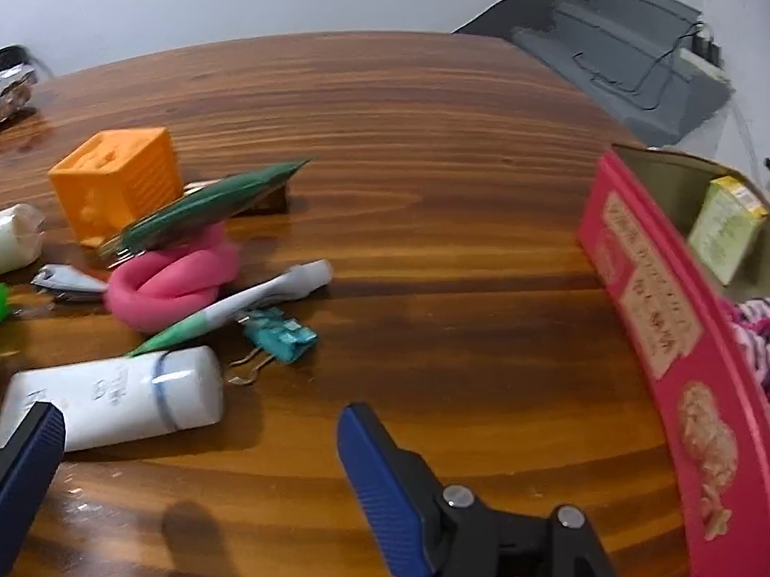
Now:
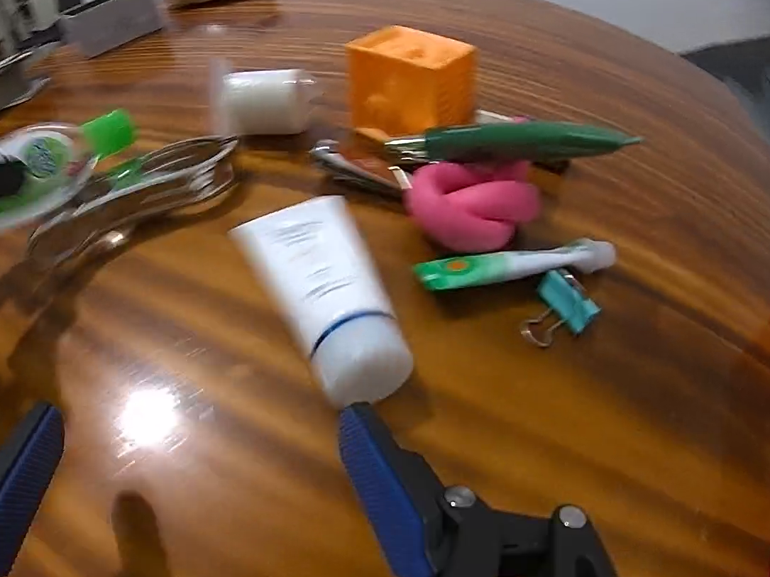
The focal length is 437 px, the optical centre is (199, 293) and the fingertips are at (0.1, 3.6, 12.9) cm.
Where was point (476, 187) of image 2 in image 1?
[166, 269]
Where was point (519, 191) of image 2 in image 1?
[207, 257]
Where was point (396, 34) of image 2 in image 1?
[98, 142]
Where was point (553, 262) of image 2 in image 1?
[232, 308]
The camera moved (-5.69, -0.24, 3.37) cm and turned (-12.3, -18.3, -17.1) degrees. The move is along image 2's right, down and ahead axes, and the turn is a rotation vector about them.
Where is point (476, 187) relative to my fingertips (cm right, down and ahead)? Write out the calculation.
Match in image 1: (166, 269)
Lens distortion: too large to triangulate
Depth by eye ≈ 14.5 cm
Right of the camera ≈ 11.1 cm
Down from the camera ≈ -4.2 cm
From the fingertips = (right, down, depth) − fingertips = (11.1, -4.2, 14.5) − (0.1, 3.6, 12.9) = (11.0, -7.8, 1.6) cm
Is that point where the fingertips would close? no
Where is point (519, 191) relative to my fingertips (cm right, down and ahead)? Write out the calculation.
Match in image 1: (207, 257)
Lens distortion: too large to triangulate
Depth by eye ≈ 13.6 cm
Right of the camera ≈ 12.8 cm
Down from the camera ≈ -4.1 cm
From the fingertips = (right, down, depth) − fingertips = (12.8, -4.1, 13.6) − (0.1, 3.6, 12.9) = (12.7, -7.7, 0.7) cm
Is that point where the fingertips would close? no
